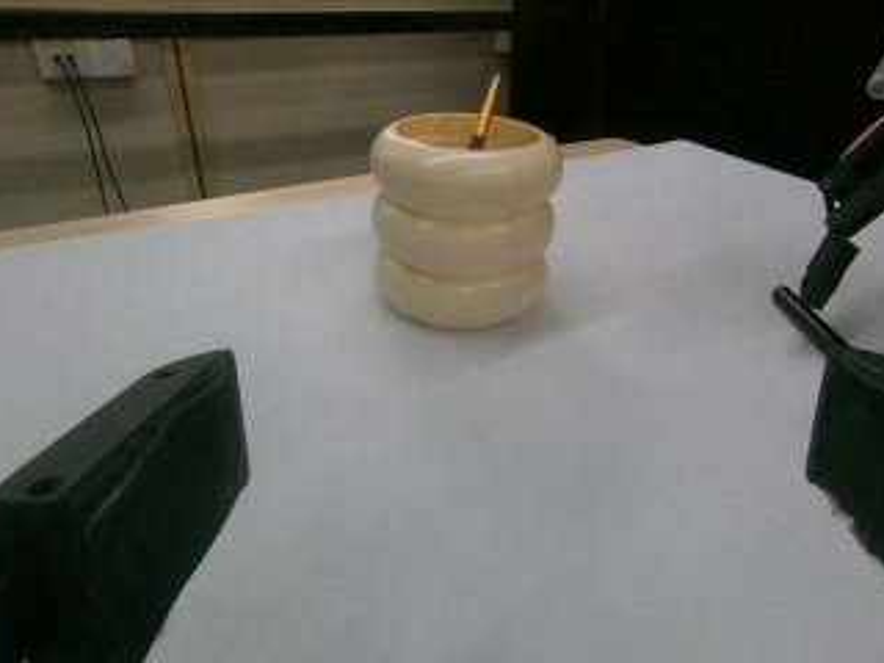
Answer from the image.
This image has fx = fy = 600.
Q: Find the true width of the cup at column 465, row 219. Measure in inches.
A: 3.8in
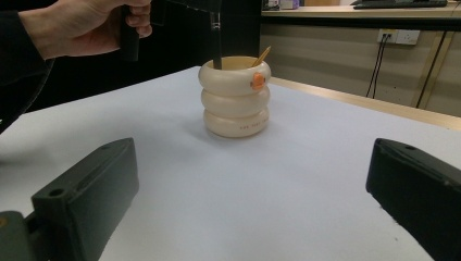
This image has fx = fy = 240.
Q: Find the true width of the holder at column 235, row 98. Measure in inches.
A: 3.8in
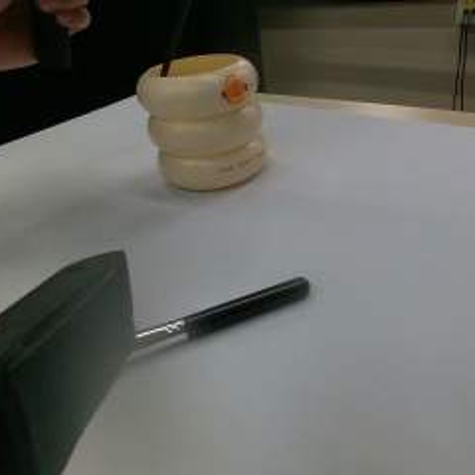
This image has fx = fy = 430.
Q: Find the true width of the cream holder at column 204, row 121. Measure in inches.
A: 3.8in
